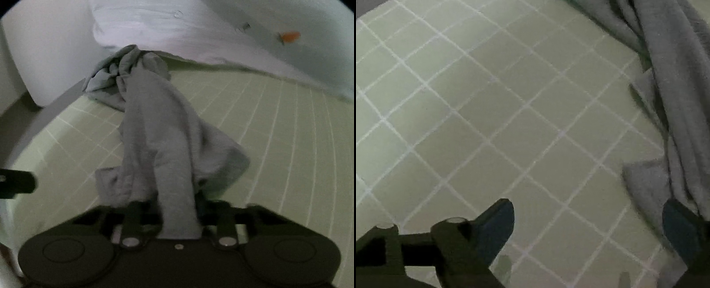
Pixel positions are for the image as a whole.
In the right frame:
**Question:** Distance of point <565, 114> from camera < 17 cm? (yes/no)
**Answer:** No

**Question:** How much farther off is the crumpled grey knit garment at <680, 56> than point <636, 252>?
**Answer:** Approx. 5.7 cm

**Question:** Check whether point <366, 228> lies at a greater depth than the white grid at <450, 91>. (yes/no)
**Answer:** No

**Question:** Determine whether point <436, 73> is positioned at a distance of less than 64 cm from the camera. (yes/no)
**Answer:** Yes

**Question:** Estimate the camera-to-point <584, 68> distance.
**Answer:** Approx. 27.9 cm

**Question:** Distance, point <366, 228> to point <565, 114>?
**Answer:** Approx. 18.1 cm

